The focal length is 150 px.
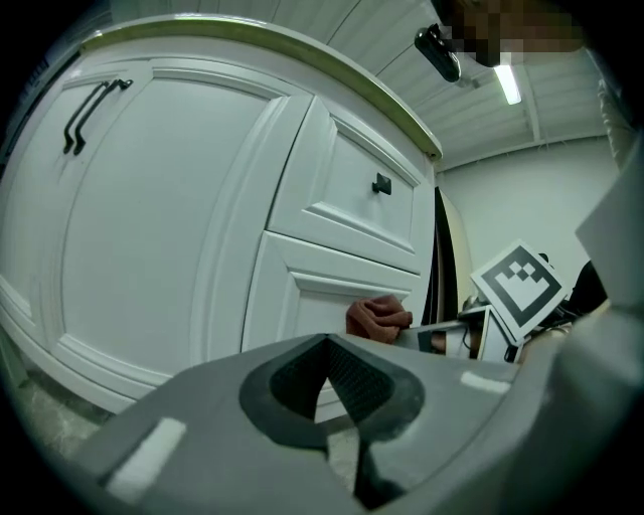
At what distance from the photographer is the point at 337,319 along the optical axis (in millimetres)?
186

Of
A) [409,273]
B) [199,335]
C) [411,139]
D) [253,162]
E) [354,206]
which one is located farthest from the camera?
[411,139]

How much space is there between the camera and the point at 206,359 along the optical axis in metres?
0.11

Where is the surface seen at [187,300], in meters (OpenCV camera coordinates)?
(-0.124, 0.039, 0.110)

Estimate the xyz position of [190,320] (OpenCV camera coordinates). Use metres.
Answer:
(-0.123, 0.058, 0.110)

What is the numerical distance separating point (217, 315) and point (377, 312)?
16.3 centimetres

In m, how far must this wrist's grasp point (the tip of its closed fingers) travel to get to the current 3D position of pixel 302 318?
0.06

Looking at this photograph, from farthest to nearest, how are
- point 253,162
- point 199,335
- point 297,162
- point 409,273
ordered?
point 409,273, point 297,162, point 253,162, point 199,335

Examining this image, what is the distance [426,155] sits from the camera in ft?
1.03

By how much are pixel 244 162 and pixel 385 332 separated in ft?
0.74

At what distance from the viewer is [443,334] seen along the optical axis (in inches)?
4.06

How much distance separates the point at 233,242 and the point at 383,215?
8.49 inches

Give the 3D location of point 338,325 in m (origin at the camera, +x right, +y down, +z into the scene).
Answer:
(0.021, 0.088, 0.187)

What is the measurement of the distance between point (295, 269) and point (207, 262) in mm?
84

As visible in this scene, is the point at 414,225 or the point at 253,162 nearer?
the point at 253,162

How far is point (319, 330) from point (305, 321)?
0.080ft

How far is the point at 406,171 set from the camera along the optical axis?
10.02 inches

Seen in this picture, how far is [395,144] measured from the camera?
0.25m

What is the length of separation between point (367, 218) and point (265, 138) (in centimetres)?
17.0

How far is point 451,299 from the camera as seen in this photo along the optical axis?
4.287ft

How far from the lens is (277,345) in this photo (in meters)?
0.09

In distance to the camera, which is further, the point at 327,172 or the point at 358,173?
the point at 358,173

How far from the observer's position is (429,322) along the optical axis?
1.35 m

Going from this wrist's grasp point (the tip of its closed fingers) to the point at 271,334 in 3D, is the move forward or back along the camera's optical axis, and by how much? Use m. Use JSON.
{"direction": "forward", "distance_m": 0.032}

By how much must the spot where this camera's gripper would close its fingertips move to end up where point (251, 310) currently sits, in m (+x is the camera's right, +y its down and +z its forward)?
(-0.076, -0.003, 0.023)

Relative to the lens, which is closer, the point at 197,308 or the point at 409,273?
the point at 197,308

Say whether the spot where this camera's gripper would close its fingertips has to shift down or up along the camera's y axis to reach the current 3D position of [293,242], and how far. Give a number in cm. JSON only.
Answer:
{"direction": "up", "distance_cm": 6.9}
